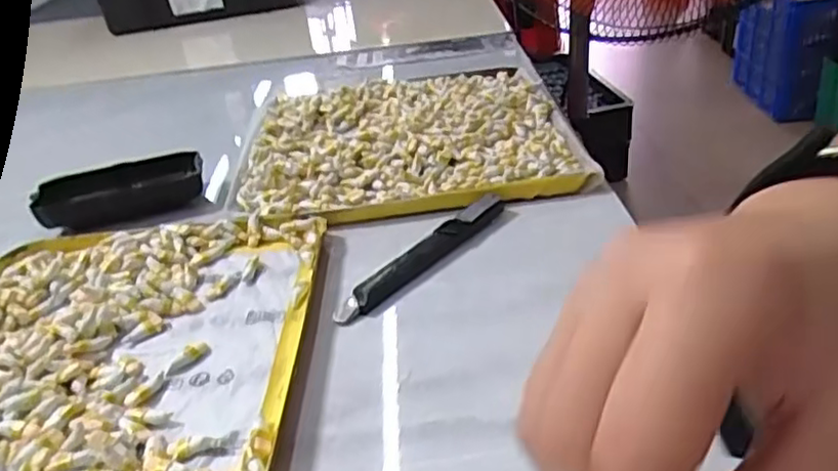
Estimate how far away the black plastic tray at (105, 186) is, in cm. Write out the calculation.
Opposite edges: (30, 210), (202, 173)
Real span across the line of sight ≈ 12.4 cm
Apparent span = √((202 − 30)² + (210 − 173)²) = 176 px
Focal length ≈ 670 px
Depth = focal length × real span / apparent span = 670 × 12.4 / 176 = 47.2 cm
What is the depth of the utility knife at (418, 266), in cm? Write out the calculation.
Opposite edges: (333, 320), (500, 199)
Real span across the line of sight ≈ 11.4 cm
Apparent span = √((500 − 333)² + (320 − 199)²) = 206 px
Depth = focal length × real span / apparent span = 670 × 11.4 / 206 = 37.1 cm
